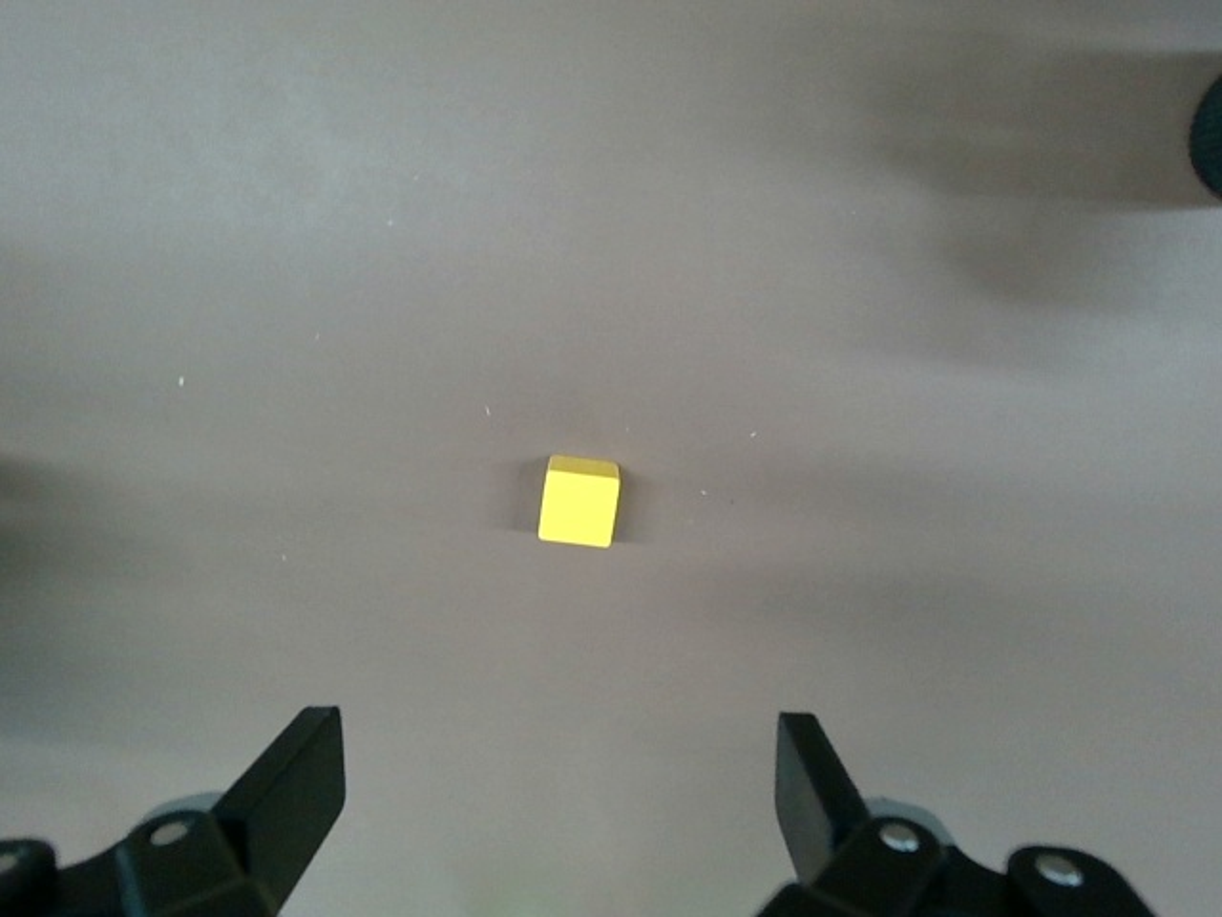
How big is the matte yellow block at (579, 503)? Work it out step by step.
Real size ≈ 5.9 cm
Edges: (575, 542), (585, 459)
Size in the image = sqrt((585 - 575)^2 + (542 - 459)^2) = 84 px
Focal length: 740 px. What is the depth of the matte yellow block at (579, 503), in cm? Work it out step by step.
Depth = focal length * real size / size in the image = 740 * 5.9 / 84 = 52.0 cm
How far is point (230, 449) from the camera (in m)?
0.54
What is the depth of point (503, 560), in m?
0.56
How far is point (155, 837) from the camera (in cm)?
11.4
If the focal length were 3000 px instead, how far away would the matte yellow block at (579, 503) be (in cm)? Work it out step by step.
Depth = focal length * real size / size in the image = 3000 * 5.9 / 84 = 210.7 cm
